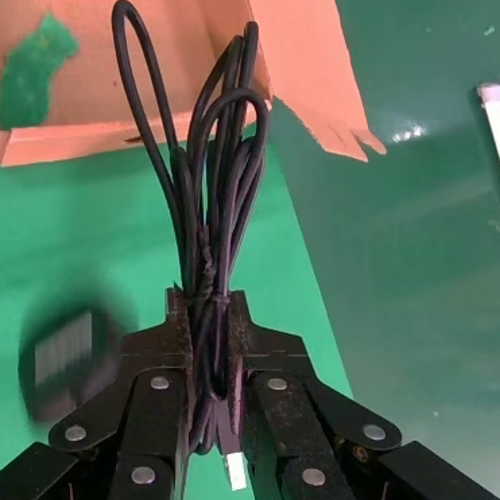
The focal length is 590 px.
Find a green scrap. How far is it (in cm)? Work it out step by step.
Position in the image: (30, 65)
Opposite edges: (4, 61), (51, 83)
Size in pixels = √((51 - 4)² + (83 - 61)²) = 52 px
Physical size ≈ 3.2 cm
Depth = focal length · physical size / size in pixels = 590 · 3.2 / 52 = 36.3 cm
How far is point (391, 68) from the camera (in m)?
1.13
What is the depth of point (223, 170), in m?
0.15
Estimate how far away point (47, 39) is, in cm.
37.9
